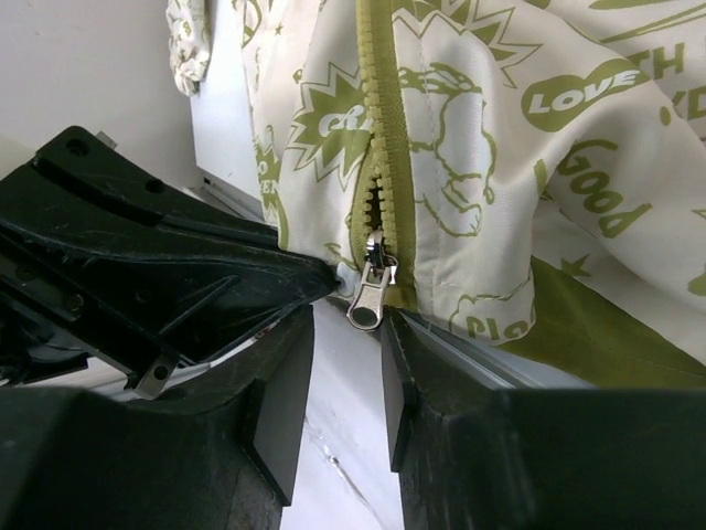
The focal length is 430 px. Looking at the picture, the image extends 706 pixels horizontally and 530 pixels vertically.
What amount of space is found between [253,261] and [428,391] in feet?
0.32

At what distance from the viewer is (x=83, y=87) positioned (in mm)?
552

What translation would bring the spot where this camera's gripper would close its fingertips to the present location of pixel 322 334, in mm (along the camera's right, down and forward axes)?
(-24, 35, 178)

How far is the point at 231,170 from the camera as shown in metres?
0.47

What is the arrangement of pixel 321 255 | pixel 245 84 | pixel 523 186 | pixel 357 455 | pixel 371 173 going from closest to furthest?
pixel 523 186
pixel 371 173
pixel 321 255
pixel 357 455
pixel 245 84

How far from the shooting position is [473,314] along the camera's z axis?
0.12 meters

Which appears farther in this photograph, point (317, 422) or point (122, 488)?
point (317, 422)

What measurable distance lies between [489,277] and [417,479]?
0.06m

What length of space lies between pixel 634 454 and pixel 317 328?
1.017 ft

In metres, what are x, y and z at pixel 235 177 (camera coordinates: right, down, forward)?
(-0.136, -0.090, 0.463)

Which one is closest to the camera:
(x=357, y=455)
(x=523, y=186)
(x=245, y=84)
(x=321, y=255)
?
(x=523, y=186)

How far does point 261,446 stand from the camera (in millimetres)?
84

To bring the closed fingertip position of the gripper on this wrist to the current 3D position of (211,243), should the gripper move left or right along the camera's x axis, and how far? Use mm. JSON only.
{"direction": "left", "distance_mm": 50}

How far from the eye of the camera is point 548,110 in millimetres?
105

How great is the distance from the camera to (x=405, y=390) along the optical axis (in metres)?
0.08

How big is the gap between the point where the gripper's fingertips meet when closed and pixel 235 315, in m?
0.06

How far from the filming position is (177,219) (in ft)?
0.55

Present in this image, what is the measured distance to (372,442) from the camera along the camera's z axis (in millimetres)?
291

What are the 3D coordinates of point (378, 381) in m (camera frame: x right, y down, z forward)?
(0.010, 0.074, 0.267)

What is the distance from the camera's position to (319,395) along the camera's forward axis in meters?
0.36

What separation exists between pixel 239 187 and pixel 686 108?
1.329 ft

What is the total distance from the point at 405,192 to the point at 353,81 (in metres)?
0.05

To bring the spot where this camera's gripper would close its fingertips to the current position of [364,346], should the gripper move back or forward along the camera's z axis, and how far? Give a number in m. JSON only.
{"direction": "forward", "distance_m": 0.126}

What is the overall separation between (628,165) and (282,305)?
0.413 feet

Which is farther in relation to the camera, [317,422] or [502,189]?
[317,422]

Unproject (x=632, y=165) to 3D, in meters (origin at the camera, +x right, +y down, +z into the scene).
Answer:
(0.060, -0.022, 0.096)

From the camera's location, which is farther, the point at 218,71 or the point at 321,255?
the point at 218,71
